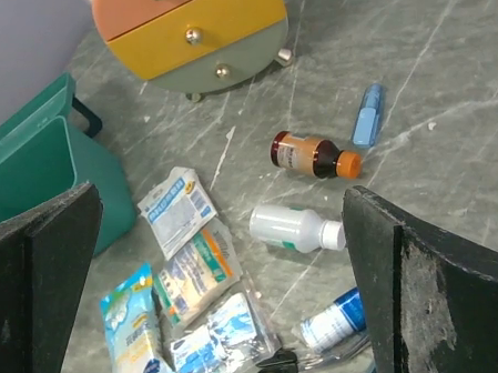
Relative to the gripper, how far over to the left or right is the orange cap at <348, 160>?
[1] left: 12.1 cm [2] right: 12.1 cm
2
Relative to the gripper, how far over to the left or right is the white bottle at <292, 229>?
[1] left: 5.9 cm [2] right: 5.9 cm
2
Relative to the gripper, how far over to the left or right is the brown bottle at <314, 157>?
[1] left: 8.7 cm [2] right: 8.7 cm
2
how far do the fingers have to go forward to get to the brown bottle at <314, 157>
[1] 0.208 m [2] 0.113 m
1
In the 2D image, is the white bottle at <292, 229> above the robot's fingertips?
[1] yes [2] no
2
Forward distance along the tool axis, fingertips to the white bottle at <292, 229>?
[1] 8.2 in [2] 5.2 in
2
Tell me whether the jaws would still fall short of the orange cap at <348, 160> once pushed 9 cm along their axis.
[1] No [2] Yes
2
